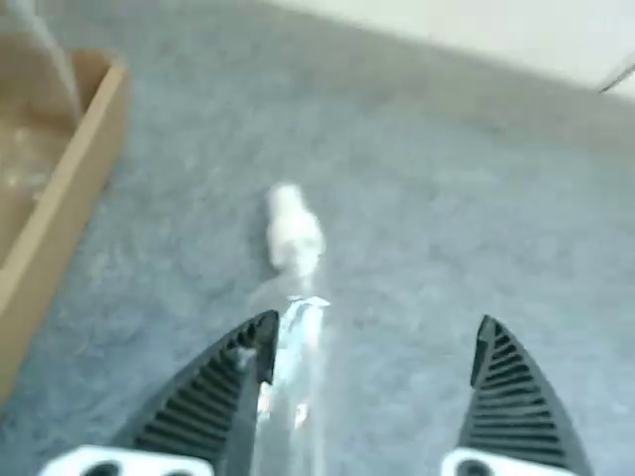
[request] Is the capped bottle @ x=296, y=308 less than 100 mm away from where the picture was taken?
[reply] nope
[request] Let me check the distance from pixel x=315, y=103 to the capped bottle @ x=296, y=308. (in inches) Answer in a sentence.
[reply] The estimated distance from the capped bottle @ x=296, y=308 to pixel x=315, y=103 is 5.7 in.
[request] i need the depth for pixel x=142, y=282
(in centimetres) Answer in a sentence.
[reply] Looking through the camera, pixel x=142, y=282 is about 18.4 cm away.
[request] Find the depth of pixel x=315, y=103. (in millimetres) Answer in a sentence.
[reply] In this image, the depth of pixel x=315, y=103 is roughly 283 mm.
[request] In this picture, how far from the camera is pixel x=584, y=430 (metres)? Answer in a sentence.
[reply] The estimated depth of pixel x=584, y=430 from the camera is 0.210 m.
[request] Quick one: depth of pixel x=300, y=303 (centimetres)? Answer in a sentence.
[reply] From the lens, pixel x=300, y=303 is about 20.0 cm away.
